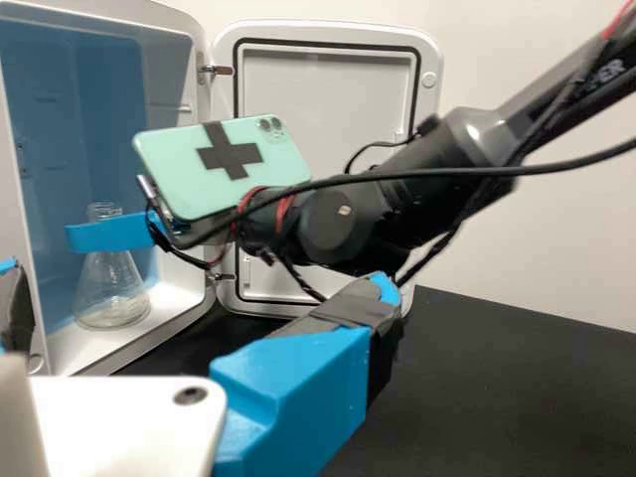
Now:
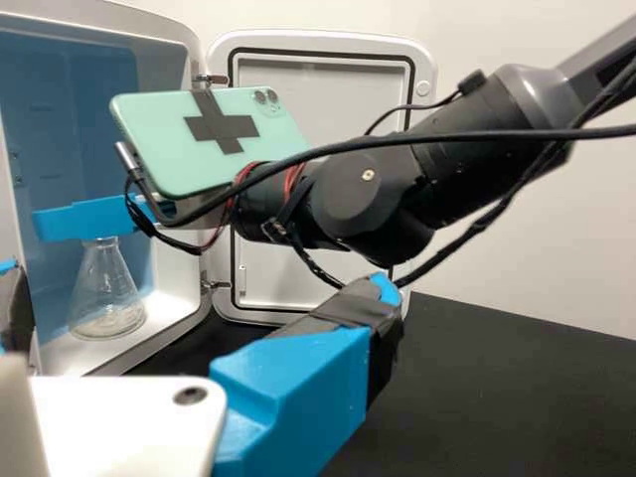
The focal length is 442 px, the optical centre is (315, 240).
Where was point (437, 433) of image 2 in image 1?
[440, 425]
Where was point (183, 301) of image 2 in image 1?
[188, 293]
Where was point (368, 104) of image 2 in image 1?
[373, 96]
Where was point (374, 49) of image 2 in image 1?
[380, 40]
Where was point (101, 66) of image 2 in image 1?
[106, 56]
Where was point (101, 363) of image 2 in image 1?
[107, 353]
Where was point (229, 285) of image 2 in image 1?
[233, 277]
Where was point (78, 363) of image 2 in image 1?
[84, 352]
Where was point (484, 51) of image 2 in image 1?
[491, 42]
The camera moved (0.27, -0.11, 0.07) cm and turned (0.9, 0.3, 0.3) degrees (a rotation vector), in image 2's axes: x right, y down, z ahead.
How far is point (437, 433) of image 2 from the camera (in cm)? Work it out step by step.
Same point in image 1: (440, 425)
Lens distortion: small
Corrected for the turn = (440, 425) rotated by (-0.9, -0.3, -0.3) degrees = (439, 432)
Shift in x = 439 − 437 = 2 px, too small to triangulate
Estimated depth ≈ 43.2 cm
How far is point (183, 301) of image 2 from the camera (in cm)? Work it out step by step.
Same point in image 1: (188, 293)
Lens distortion: small
Corrected for the turn = (188, 293) rotated by (-0.9, -0.3, -0.3) degrees = (186, 301)
Shift in x = 186 − 183 = 3 px, too small to triangulate
Estimated depth ≈ 60.1 cm
